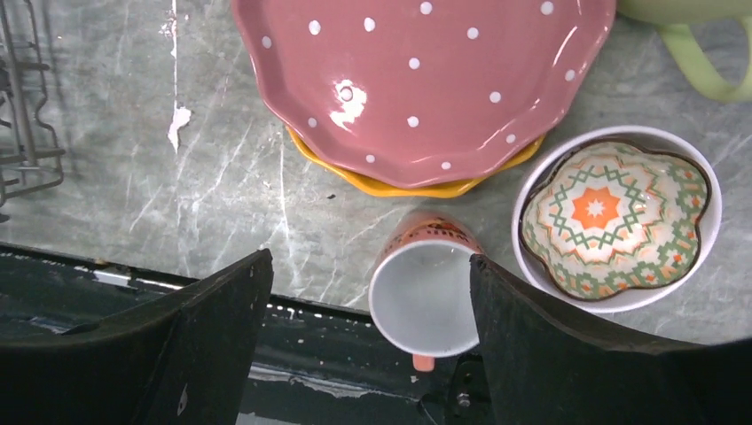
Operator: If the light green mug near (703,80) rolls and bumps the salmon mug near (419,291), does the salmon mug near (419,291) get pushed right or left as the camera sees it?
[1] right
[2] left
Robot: 2
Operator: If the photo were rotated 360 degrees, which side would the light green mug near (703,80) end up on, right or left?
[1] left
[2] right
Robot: 2
